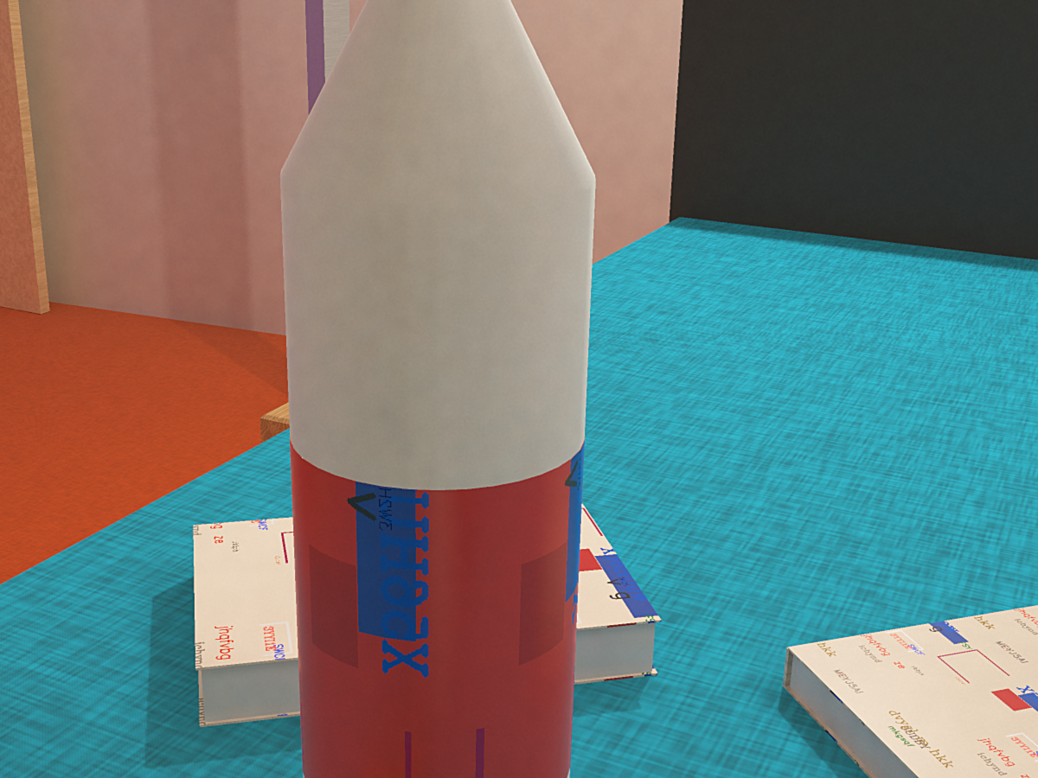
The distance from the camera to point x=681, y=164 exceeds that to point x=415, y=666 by 1043 mm.
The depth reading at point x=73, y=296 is 3403 mm.
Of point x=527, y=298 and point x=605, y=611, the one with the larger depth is point x=605, y=611.
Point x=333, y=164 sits 333 mm from the camera.
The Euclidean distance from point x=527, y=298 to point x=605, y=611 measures 242 mm.
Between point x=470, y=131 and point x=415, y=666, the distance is 150 mm.
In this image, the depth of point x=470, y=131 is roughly 328 mm.
